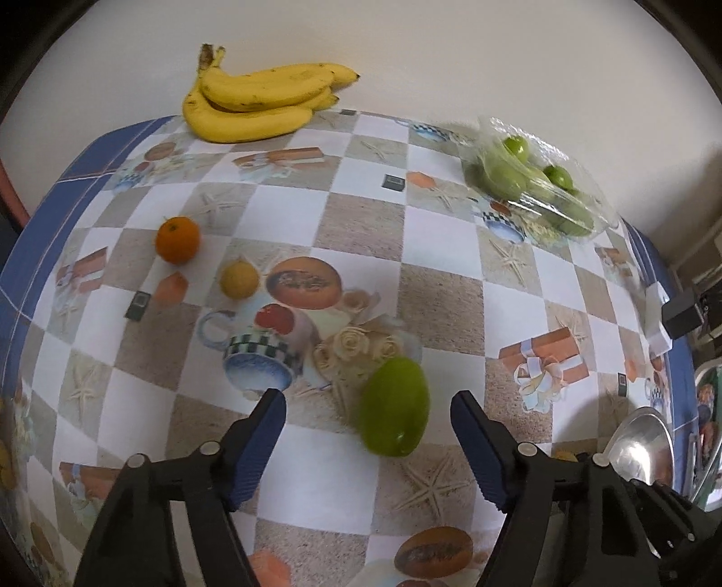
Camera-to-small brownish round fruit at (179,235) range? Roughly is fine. 6 inches
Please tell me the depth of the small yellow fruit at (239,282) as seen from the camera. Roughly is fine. 6 inches
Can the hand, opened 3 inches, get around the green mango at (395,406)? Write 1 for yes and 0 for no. 1
